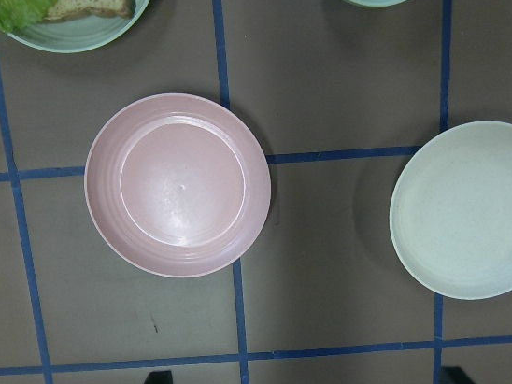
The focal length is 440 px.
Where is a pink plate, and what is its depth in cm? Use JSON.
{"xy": [177, 184], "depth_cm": 49.7}
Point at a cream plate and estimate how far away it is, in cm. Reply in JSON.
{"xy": [476, 210], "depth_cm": 50.4}
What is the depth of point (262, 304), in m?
0.53
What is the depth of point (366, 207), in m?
0.51
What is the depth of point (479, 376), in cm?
55.5
